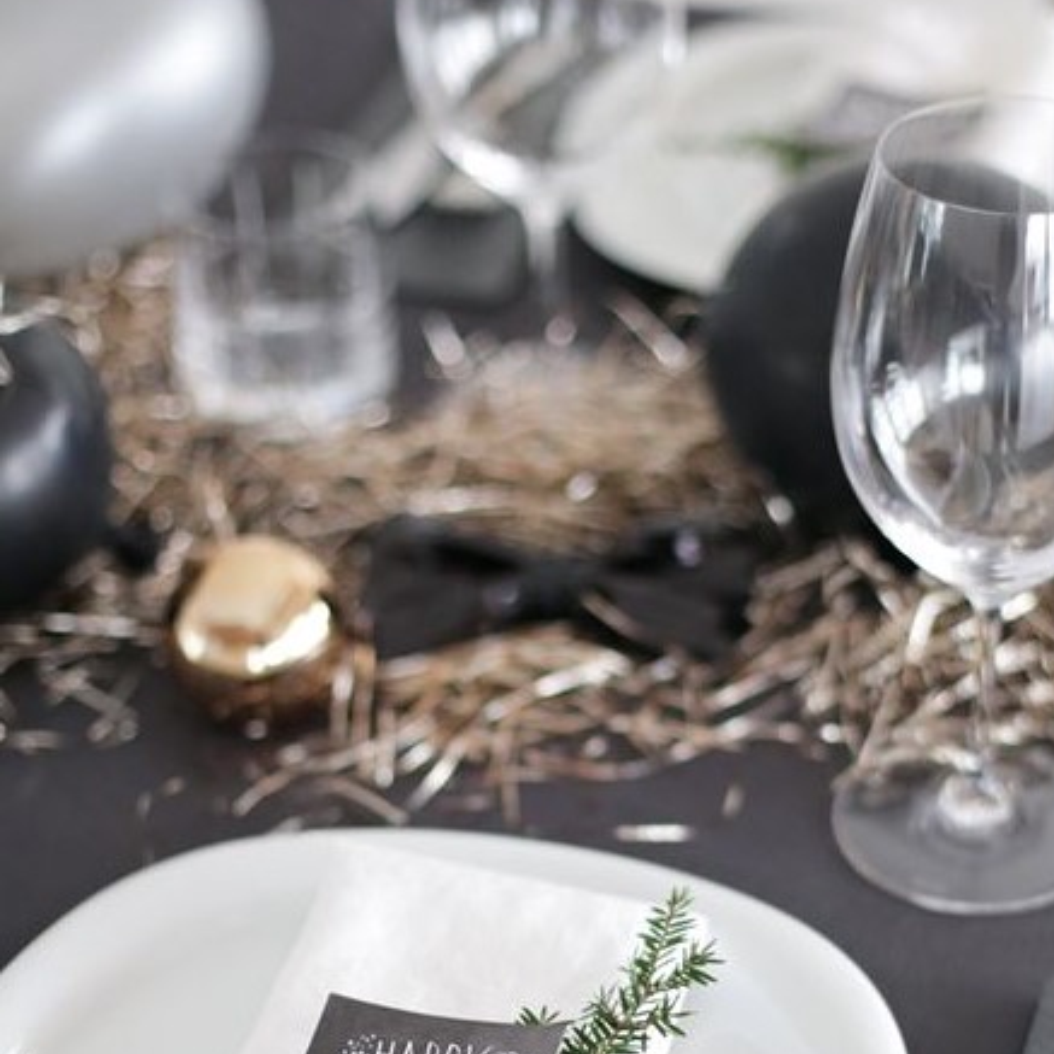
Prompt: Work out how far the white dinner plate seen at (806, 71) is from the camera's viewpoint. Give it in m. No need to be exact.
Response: 1.6

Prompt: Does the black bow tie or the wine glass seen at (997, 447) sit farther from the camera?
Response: black bow tie

